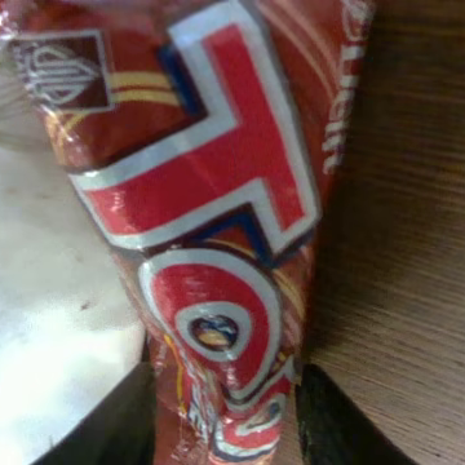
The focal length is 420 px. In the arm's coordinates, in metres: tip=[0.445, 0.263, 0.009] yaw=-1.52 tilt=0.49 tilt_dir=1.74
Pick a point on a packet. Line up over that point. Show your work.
Packet: pixel (193, 91)
Going straight down, the gripper lands at: (224, 385)
Error right in the image: about 0.006 m, ignoring height (the point only appears left of the landing spot because of the viewpoint)
Error up in the image: about 0.068 m
Image right, in the arm's axes = (cos(yaw), sin(yaw)) = (cos(-1.52), sin(-1.52)) = (0.051, -0.999)
Image up, in the arm's axes = (-sin(yaw), cos(yaw)) = (0.999, 0.051)
Move = error right * image right + error up * image up = 0.006 * (0.051, -0.999) + 0.068 * (0.999, 0.051) = (0.068, -0.003) m
Target = tip + move = (0.445, 0.263) + (0.068, -0.003) = (0.513, 0.260) m
Distance to move = sqrt(0.068^2 + (-0.003)^2) = 0.068 m
Lined up already (within 0.02 m)? 0.068 >= 0.02, so no
